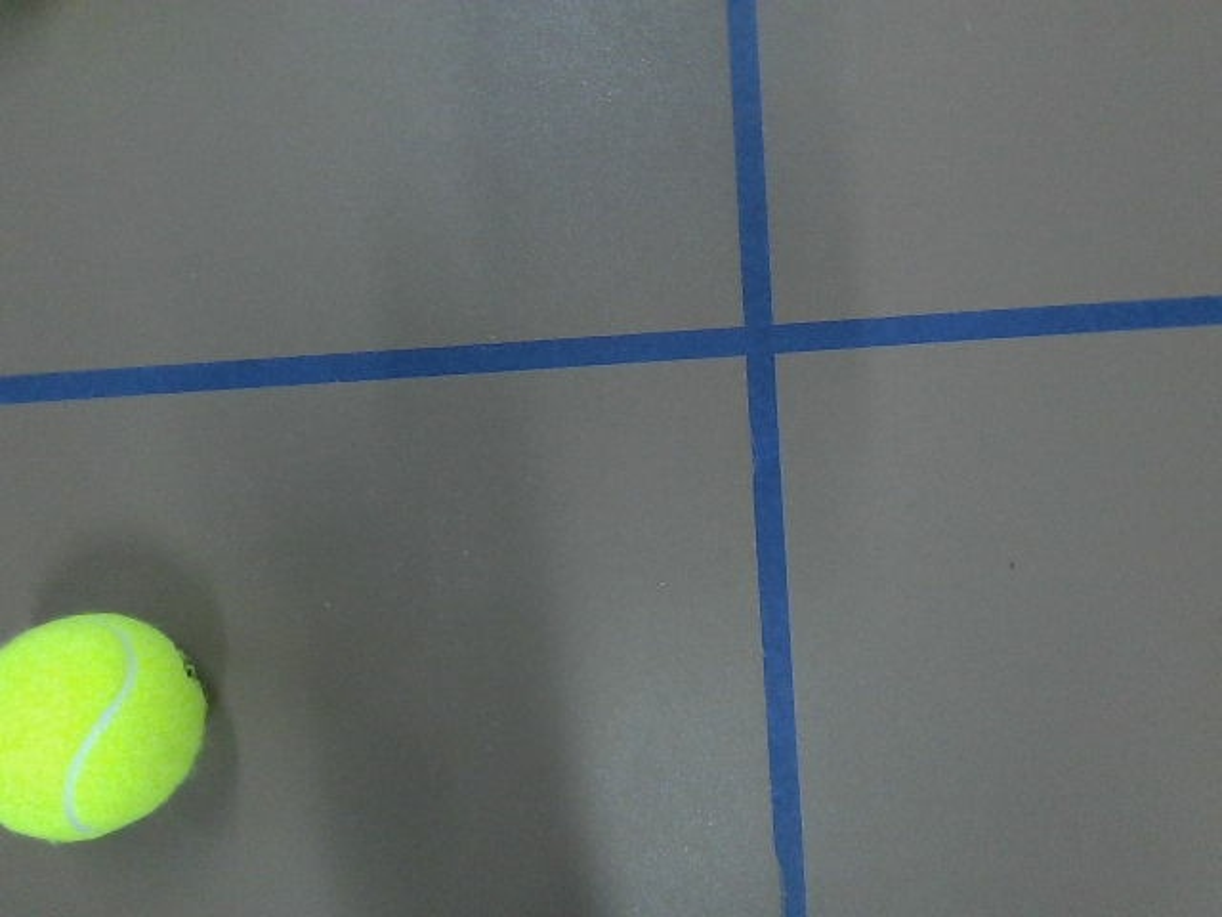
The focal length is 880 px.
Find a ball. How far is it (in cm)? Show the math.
Position in the image: (104, 705)
Edge pixels: (103, 614), (103, 833)
Size in pixels = 833 − 614 = 219 px
Real size ≈ 6.6 cm
Distance from the camera = focal length × real size ÷ size in pixels = 880 × 6.6 ÷ 219 = 26.5 cm
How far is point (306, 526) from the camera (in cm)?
31.4
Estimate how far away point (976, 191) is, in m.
0.309
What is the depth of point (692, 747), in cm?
31.5
